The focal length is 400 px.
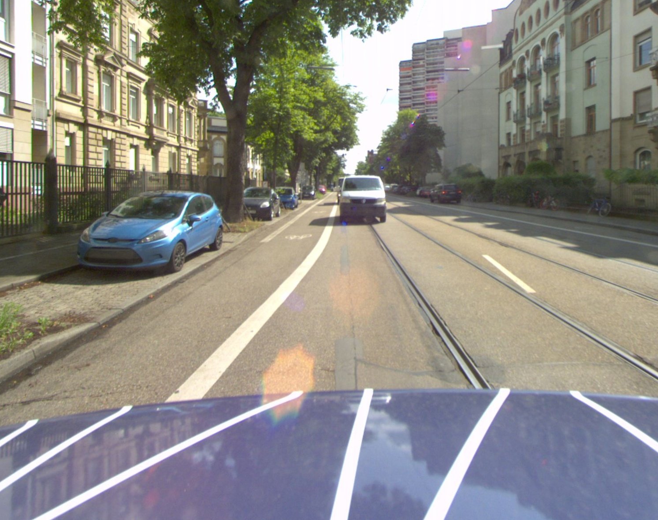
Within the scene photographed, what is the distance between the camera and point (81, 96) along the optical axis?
21.6m

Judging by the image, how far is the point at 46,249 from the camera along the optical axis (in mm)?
10432

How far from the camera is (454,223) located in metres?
16.3

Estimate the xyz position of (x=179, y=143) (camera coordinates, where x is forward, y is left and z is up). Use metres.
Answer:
(34.05, 12.36, 9.90)

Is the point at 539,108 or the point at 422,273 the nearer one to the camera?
the point at 422,273

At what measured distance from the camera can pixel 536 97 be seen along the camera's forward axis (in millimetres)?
33609

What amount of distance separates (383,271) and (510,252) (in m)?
3.82

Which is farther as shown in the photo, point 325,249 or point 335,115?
point 335,115

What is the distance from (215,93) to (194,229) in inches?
248

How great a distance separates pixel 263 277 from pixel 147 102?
86.2 feet

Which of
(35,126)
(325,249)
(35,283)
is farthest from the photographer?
(35,126)

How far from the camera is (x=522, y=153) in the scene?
33.4 m

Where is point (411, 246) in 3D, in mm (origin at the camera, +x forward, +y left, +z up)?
(10501, -2224, 360)

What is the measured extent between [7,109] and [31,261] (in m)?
12.7

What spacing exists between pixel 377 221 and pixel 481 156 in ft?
152

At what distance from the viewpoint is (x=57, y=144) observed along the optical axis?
20.4m

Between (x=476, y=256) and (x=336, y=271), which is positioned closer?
(x=336, y=271)

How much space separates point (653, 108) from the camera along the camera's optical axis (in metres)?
20.7

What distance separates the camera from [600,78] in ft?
81.0

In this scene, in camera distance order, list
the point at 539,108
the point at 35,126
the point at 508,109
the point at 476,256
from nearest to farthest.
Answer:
the point at 476,256, the point at 35,126, the point at 539,108, the point at 508,109

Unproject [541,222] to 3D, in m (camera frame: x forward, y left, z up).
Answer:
(16.99, -9.48, 1.64)

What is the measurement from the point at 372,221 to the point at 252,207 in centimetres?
516

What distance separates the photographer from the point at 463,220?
57.6ft
